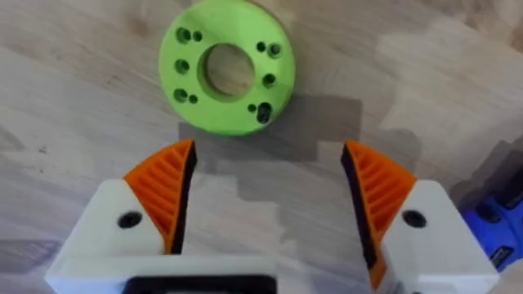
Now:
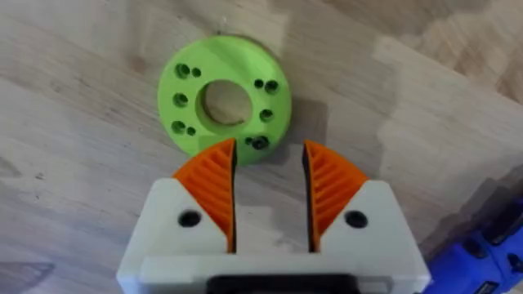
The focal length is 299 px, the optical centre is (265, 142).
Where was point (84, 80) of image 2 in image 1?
[85, 46]
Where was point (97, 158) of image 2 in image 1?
[100, 129]
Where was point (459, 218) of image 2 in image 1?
[472, 184]
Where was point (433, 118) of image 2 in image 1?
[443, 78]
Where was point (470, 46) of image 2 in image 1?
out of view
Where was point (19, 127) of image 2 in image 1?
[21, 98]
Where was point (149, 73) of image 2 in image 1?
[150, 37]
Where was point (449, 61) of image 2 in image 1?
[460, 15]
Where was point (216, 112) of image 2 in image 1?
[219, 76]
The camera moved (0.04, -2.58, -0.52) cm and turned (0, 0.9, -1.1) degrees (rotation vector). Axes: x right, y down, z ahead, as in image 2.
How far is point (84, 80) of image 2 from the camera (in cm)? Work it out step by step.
In image 1: (85, 46)
Lens distortion: small
With the camera's turn undone = (85, 46) rotated by (0, -0.9, 1.1) degrees = (80, 42)
Shift in y = 42 - 80 = -38 px
Pixels from centre = 42 - 142 = -100 px
Depth = (focal length × move down - pixels from centre × move ahead) / shift = (299 × (-2.58) - (-100) × (-0.52)) / (-38) = (-771.42 - 52) / (-38) = -823.42 / (-38) = 21.7 cm
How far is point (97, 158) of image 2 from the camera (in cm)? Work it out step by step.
In image 1: (100, 129)
Lens distortion: small
With the camera's turn undone = (100, 129) rotated by (0, -0.9, 1.1) degrees = (94, 126)
Shift in y = 126 - 158 = -32 px
Pixels from centre = 126 - 142 = -16 px
Depth = (focal length × move down - pixels from centre × move ahead) / shift = (299 × (-2.58) - (-16) × (-0.52)) / (-32) = (-771.42 - 8.32) / (-32) = -779.74 / (-32) = 24.4 cm
